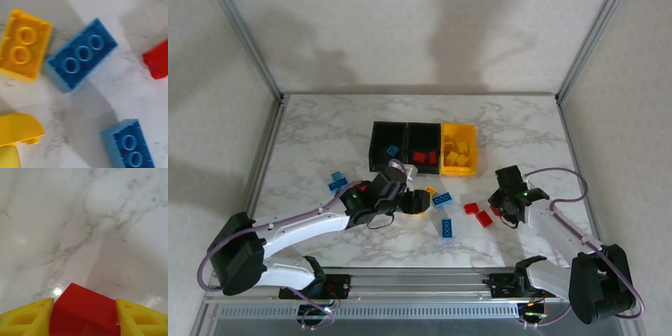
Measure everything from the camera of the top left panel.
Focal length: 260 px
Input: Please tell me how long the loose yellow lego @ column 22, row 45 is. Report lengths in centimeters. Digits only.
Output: 4.9
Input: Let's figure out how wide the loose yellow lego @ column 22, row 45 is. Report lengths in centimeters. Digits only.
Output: 3.2
